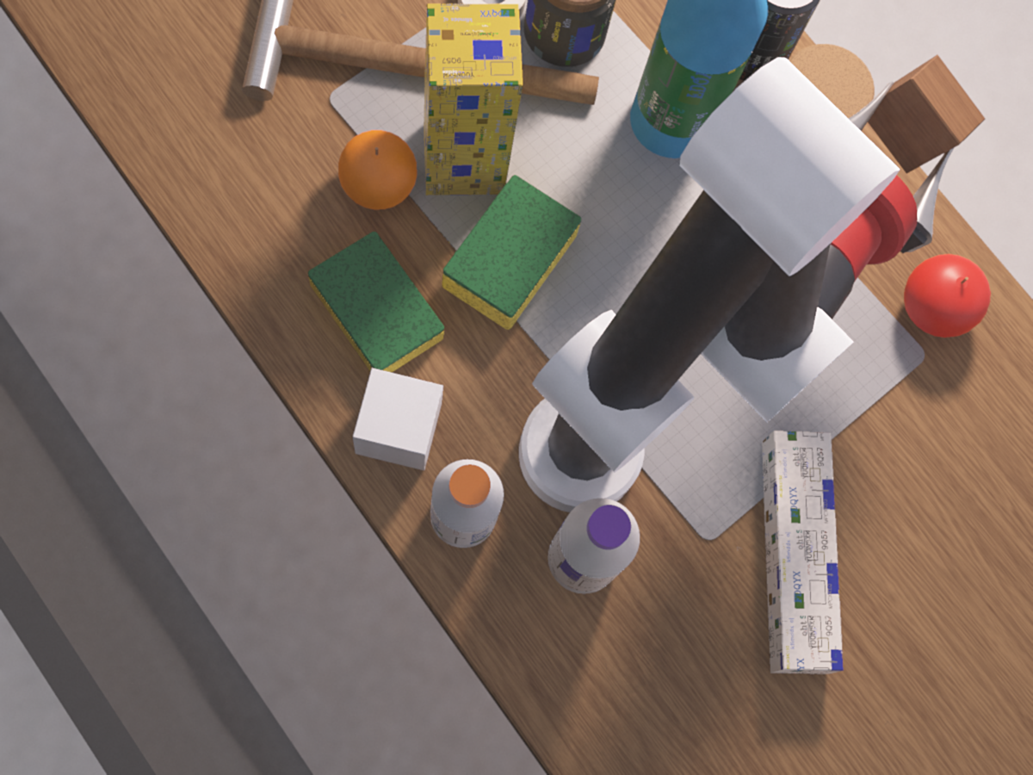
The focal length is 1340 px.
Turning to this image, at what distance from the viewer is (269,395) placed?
1.938m

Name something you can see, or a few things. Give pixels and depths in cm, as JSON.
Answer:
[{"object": "bottle", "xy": [593, 545], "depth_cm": 95.7}]

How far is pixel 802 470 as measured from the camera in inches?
42.47

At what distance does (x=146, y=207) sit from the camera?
1142mm

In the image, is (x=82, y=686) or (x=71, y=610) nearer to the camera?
(x=82, y=686)

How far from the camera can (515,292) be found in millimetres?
1103

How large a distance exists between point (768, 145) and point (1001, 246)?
1569mm

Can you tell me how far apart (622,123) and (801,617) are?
0.457 m

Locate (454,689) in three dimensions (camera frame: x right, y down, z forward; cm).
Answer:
(-8.6, 41.4, 184.6)

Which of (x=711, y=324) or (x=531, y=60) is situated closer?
(x=711, y=324)

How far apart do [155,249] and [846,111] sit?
1191 mm

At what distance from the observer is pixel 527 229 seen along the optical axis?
3.670 ft

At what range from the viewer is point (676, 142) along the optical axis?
115.9 centimetres

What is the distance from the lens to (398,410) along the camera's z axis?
1.050m

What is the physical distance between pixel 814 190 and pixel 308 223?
0.591 metres

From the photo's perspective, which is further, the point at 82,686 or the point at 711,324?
the point at 711,324

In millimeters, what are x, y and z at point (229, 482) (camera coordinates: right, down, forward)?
(-405, 134, 1899)

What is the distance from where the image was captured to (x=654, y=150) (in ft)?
3.882
